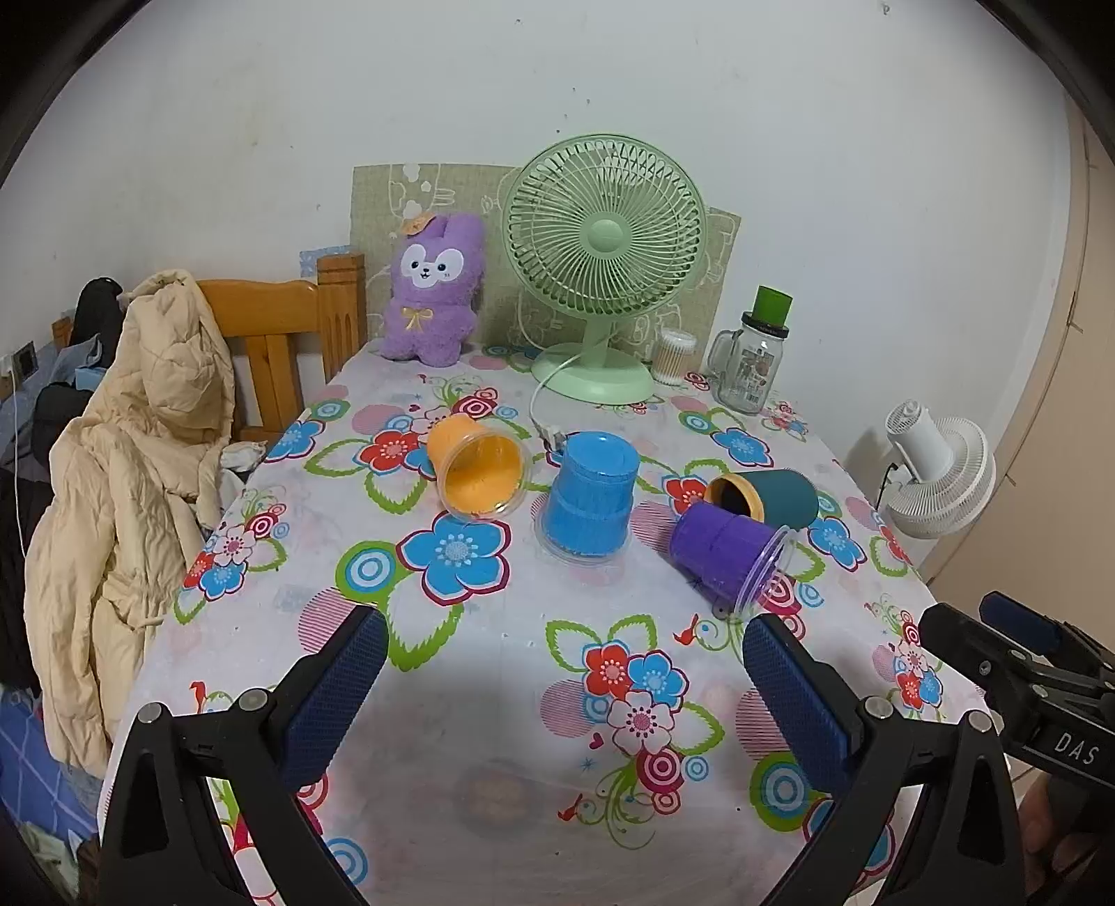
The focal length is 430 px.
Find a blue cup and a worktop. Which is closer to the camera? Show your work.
Blue cup: at (589, 499), depth ~ 29.2 cm
Worktop: at (488, 663), depth ~ 24.4 cm
Comparison: 24.4 < 29.2
Closer: worktop
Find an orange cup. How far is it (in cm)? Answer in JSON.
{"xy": [478, 465], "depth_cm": 37.5}
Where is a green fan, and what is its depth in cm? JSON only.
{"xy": [603, 265], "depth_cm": 39.9}
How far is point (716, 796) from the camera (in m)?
0.186
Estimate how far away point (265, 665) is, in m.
0.205
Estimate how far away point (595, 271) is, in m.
0.404
